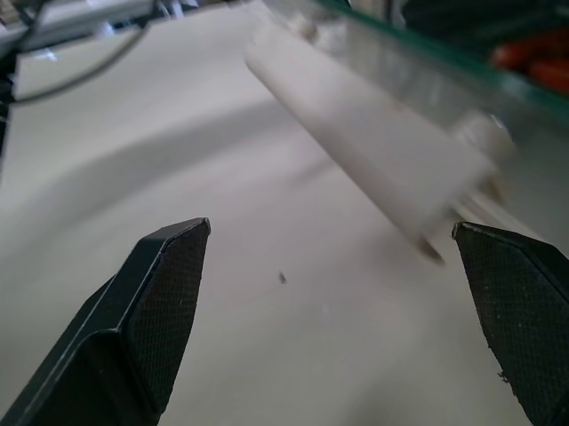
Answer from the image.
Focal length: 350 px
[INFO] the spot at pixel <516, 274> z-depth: 7 centimetres
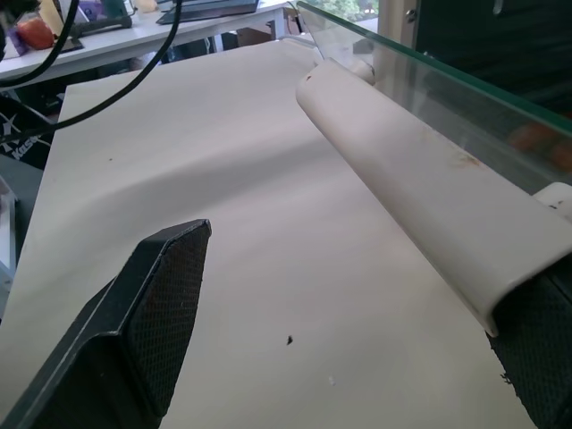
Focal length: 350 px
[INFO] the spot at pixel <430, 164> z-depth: 9 centimetres
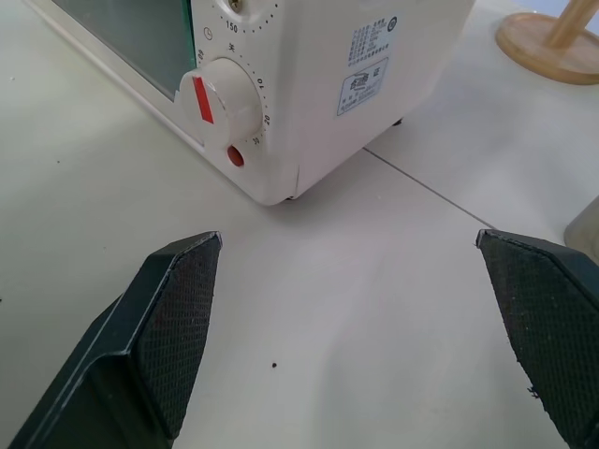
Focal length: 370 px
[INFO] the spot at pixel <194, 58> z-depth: 18 centimetres
